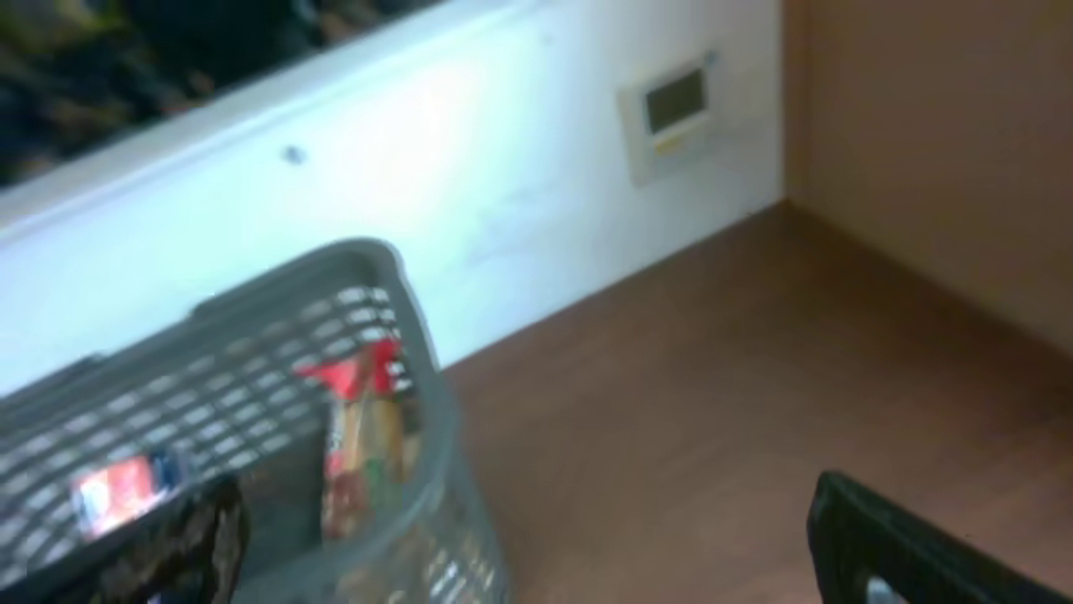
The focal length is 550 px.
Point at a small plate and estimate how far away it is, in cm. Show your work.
Pixel: (674, 103)
Opposite edges: (624, 137), (721, 98)
Apparent span = √((721 − 624)² + (137 − 98)²) = 105 px
True span ≈ 13.2 cm
Distance from the camera = focal length × true span / apparent span = 550 × 13.2 / 105 = 69.1 cm
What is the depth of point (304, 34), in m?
0.51
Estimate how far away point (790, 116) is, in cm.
70.9
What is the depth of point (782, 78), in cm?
67.9
